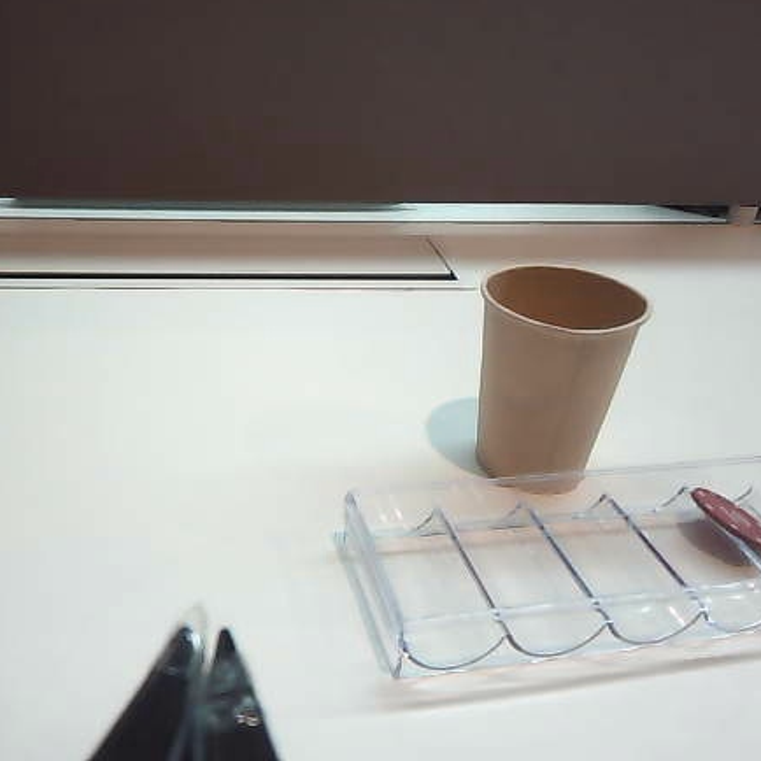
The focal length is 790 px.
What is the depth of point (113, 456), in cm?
39.6
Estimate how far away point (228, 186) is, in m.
0.691
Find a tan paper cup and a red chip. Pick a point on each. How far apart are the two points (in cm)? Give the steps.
Tan paper cup: at (560, 369), depth ≈ 34.2 cm
Red chip: at (732, 518), depth ≈ 34.7 cm
Gap across the image ≈ 10.0 cm
Depth gap = 34.7 - 34.2 = 0.5 cm
Straight-line distance = √(gap across the image² + depth gap²) = √(10.0² + 0.5²) = 10.0 cm
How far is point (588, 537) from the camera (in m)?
0.356
